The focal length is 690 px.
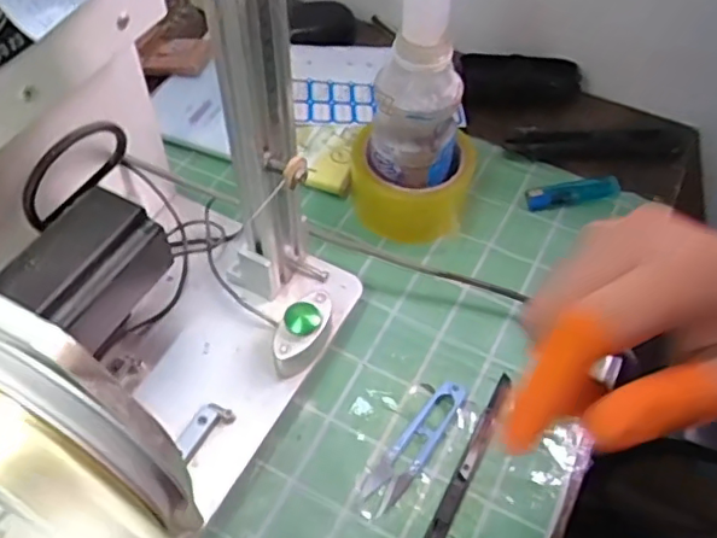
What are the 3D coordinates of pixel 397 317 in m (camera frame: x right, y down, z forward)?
(0.029, 0.036, 0.514)

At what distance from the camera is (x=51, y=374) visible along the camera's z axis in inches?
9.97

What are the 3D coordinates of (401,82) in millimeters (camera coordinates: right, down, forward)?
(30, -129, 480)

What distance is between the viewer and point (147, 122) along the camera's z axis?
0.479m

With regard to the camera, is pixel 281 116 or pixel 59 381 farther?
pixel 281 116

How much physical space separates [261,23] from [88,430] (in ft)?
0.668

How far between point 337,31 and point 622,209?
0.323 metres

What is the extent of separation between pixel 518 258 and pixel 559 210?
66mm

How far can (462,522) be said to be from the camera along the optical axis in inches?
16.63

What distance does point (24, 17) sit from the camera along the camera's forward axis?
0.983 ft

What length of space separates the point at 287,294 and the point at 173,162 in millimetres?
187

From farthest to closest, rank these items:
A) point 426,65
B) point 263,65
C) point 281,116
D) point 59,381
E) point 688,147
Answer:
point 688,147
point 426,65
point 281,116
point 263,65
point 59,381

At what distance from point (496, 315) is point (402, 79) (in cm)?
18.4

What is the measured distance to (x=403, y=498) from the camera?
436 millimetres

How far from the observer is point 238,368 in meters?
0.466

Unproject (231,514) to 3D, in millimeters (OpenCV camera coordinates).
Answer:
(-78, 151, 425)

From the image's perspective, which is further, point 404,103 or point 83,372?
point 404,103

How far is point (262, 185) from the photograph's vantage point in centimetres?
41.0

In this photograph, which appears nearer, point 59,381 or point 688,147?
point 59,381

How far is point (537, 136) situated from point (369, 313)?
0.231m

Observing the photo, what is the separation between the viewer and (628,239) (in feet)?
0.849

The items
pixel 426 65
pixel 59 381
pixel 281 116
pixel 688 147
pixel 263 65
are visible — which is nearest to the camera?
pixel 59 381

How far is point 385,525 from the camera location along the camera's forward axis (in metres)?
0.426
